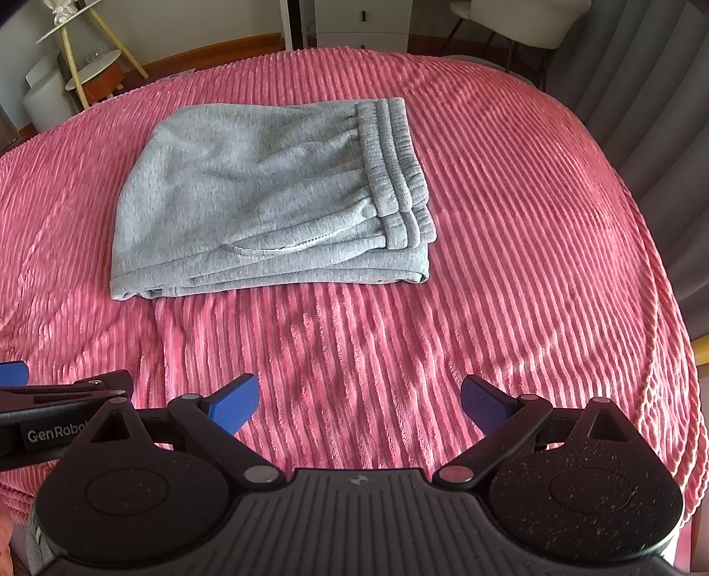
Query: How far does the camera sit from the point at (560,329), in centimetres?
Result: 29.8 centimetres
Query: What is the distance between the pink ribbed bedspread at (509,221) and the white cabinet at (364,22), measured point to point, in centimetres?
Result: 124.9 centimetres
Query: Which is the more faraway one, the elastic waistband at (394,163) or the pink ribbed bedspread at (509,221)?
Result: the pink ribbed bedspread
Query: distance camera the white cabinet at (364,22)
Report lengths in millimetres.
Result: 992 millimetres
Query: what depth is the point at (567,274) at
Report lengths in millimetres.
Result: 319 millimetres
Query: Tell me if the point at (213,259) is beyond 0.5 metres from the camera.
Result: no
